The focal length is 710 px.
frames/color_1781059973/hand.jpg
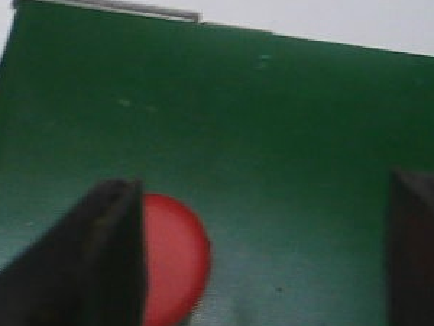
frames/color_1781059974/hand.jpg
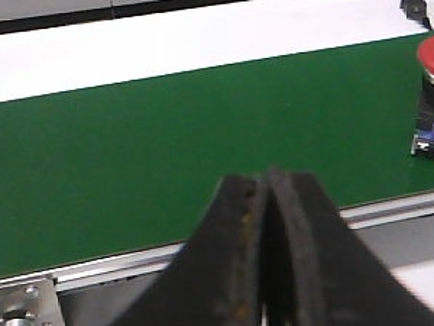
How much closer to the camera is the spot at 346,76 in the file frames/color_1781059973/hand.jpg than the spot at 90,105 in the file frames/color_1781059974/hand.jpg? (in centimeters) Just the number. 20.6
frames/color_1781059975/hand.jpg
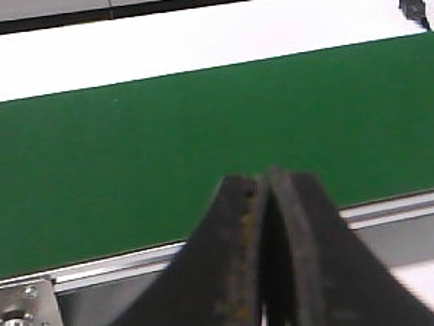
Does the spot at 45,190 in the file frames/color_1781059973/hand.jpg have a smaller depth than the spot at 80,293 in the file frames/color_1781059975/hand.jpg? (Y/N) Y
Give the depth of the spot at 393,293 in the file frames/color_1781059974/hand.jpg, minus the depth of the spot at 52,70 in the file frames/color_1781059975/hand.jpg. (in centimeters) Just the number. -56.4
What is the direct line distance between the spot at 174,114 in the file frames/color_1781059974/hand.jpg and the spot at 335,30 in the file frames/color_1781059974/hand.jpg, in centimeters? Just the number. 23.5
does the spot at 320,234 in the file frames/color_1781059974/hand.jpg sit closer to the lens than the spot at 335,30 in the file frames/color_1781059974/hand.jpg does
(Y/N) Y
